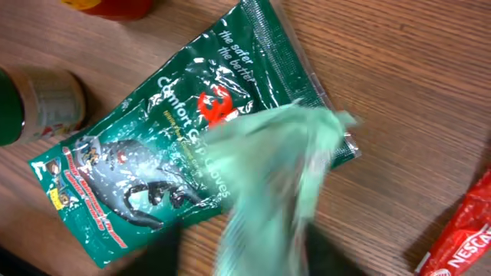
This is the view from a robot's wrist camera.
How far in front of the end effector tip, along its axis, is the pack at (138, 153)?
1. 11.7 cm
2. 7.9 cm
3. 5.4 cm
1
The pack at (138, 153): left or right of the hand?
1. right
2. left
2
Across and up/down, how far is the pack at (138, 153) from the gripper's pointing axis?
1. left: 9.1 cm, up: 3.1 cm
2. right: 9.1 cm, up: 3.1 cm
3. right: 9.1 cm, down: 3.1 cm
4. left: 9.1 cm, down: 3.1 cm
4
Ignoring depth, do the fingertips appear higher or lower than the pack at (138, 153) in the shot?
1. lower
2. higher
1
